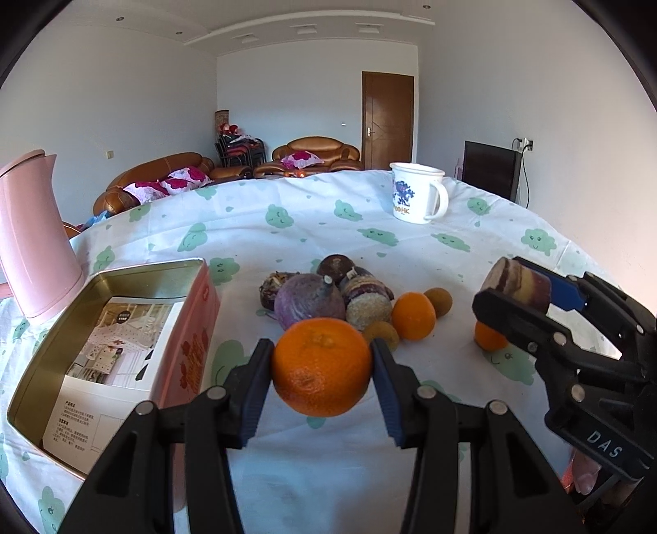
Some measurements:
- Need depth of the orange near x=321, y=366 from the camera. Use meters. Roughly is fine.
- 0.09 m
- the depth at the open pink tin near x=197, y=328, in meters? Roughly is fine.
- 0.17 m
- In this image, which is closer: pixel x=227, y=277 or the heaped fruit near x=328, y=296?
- the heaped fruit near x=328, y=296
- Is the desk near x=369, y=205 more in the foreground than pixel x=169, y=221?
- no
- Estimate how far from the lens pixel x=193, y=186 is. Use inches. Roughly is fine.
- 93 in
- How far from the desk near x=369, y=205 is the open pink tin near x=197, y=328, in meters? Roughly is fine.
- 0.39 m
